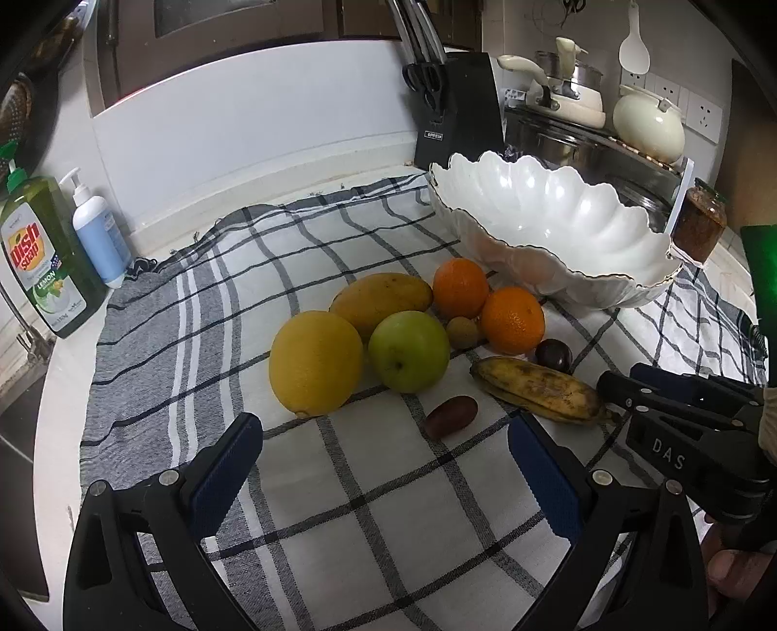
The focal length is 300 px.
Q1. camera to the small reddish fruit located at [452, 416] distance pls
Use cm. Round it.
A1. Roughly 16 cm from the viewpoint.

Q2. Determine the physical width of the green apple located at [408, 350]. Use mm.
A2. roughly 46 mm

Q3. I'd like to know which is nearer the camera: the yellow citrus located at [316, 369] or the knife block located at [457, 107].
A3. That would be the yellow citrus.

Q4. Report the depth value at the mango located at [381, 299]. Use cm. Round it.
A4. About 20 cm.

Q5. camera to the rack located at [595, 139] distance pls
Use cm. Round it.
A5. Estimated at 35 cm.

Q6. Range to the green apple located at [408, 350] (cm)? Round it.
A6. Somewhere near 16 cm.

